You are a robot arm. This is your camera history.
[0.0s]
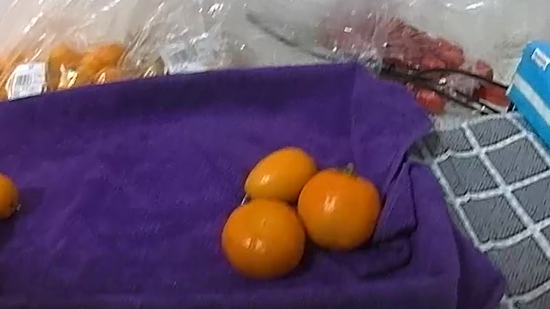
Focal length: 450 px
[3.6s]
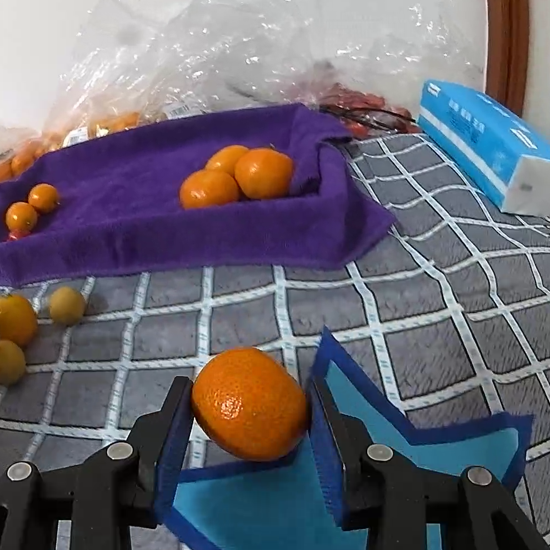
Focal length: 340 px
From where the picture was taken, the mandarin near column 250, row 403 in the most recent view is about 9.9 cm away.
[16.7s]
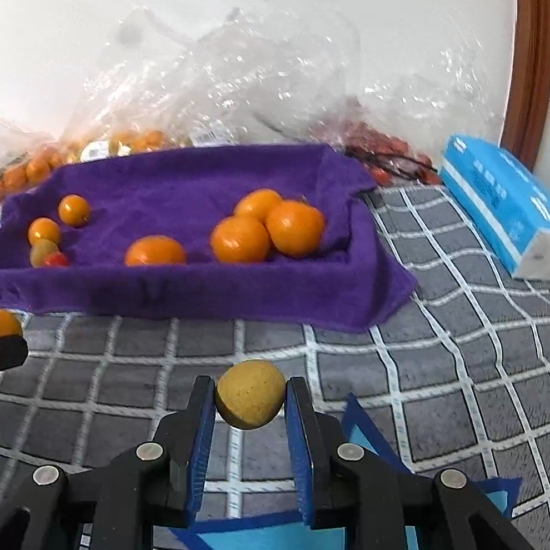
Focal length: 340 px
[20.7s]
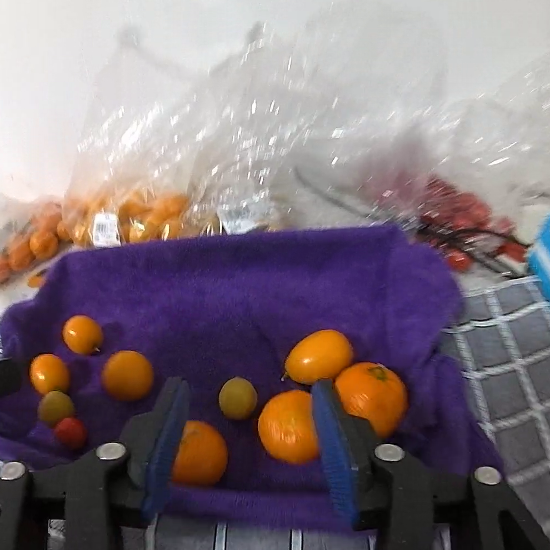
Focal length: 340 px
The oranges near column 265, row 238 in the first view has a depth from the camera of 21.1 cm.
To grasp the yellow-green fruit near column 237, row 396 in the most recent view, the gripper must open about 2.5 cm.
